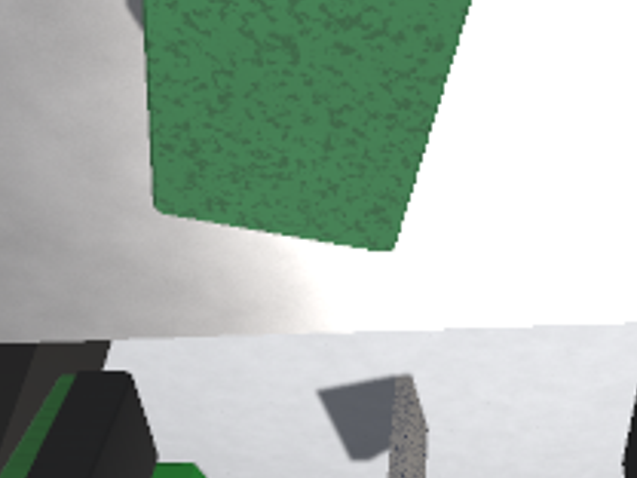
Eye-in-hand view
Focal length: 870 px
Q: camera to the sponge at pixel column 298, row 4 distance pls
I need it in centimeters. Round it.
A: 18
Q: Pixel column 41, row 268 is how far from the sponge at pixel column 298, row 4 (centimeters)? Round it.
A: 19
Q: Check whether pixel column 338, row 81 lies at a greater depth than pixel column 41, row 268. (Y/N)
A: N
Q: Tell me by how much pixel column 301, row 363 is farther from the camera than pixel column 56, row 154. I need it in centimeters. Round it.
A: 180
Q: What's the z-distance of pixel column 620, row 237 from the camera (centimeters)? Round it.
A: 27
Q: how about pixel column 439, row 240, is it farther than 10 centimeters from the camera
(Y/N)
A: Y
Q: Work out how far pixel column 225, row 231 is from the camera's viewpoint. I need it in centimeters. Round it.
A: 30
